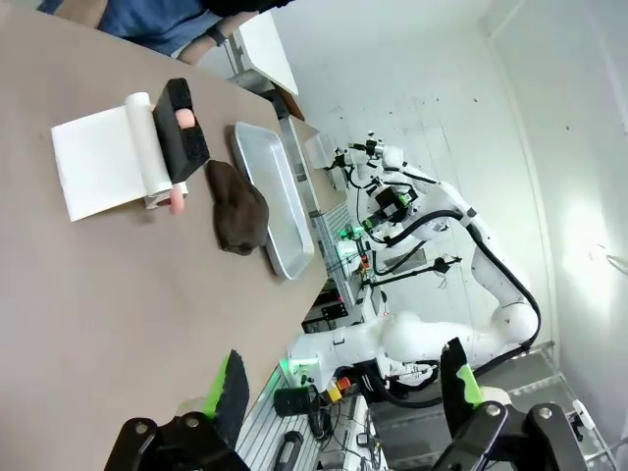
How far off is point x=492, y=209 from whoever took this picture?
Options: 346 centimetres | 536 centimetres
346 centimetres
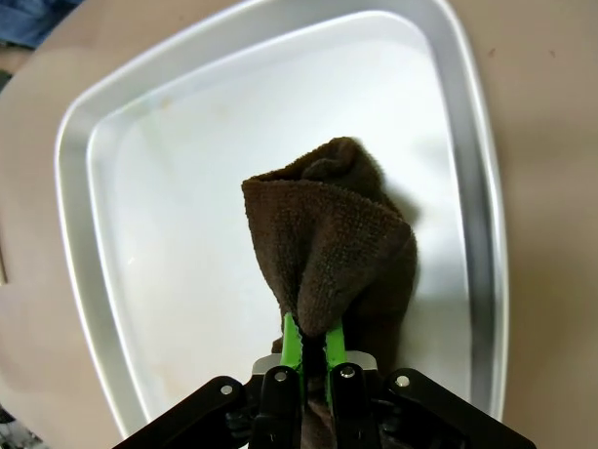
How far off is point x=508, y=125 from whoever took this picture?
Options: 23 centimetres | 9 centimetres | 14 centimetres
14 centimetres
